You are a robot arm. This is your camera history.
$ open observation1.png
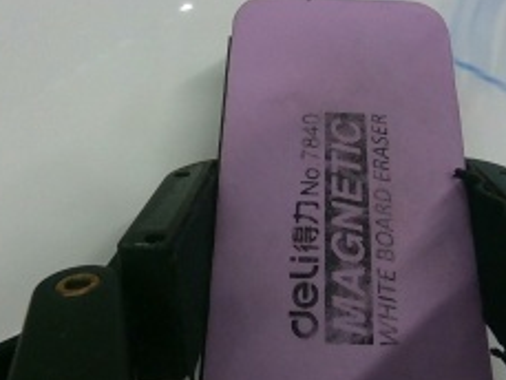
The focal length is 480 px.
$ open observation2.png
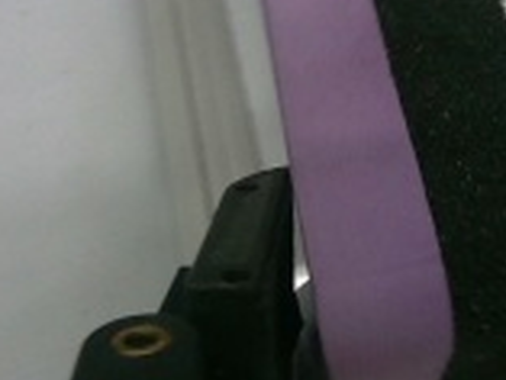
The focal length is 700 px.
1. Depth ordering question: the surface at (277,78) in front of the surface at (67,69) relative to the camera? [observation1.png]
yes
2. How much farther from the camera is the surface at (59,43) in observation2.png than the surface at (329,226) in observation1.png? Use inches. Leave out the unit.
3.3
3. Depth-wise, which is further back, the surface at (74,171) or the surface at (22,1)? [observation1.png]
surface at (22,1)
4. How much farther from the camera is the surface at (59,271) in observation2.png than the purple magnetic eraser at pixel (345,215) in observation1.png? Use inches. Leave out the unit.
2.2
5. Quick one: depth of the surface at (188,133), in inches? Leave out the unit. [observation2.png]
5.2
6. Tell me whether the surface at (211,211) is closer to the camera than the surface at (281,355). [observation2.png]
no
